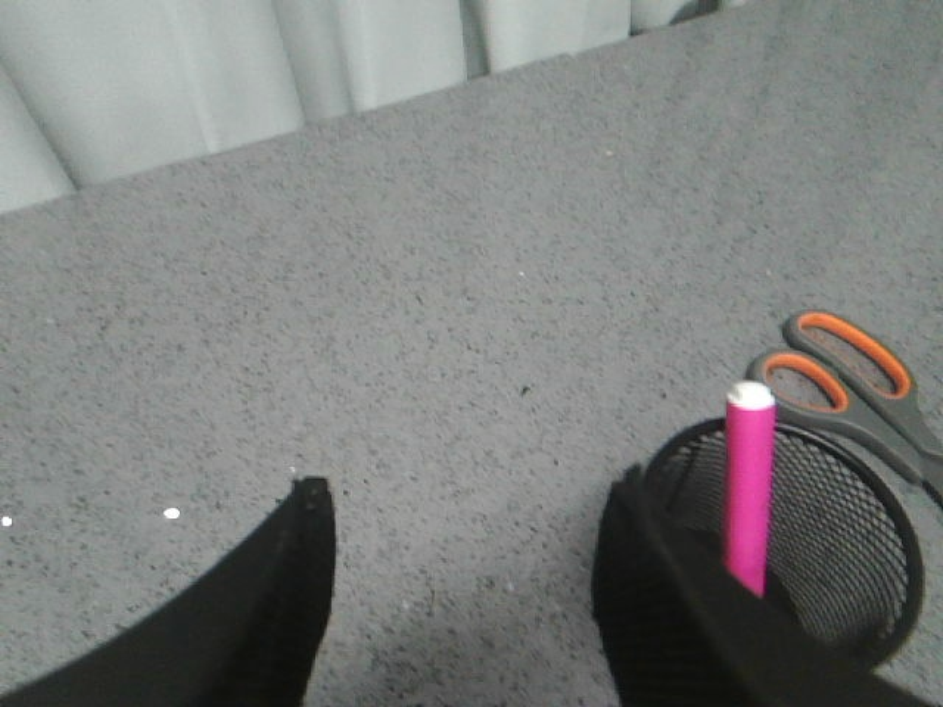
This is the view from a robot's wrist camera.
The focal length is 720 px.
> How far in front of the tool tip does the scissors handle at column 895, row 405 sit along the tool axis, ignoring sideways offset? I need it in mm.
In the pointing direction, the distance still to close between the jaws and the scissors handle at column 895, row 405 is 234 mm.
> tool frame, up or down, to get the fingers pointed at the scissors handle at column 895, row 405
In the gripper's frame, the vertical direction toward the scissors handle at column 895, row 405 is down.
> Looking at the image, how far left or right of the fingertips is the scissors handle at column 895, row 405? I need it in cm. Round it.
Centering the tool tip on the scissors handle at column 895, row 405 calls for a sideways translation of 22 cm to the right.
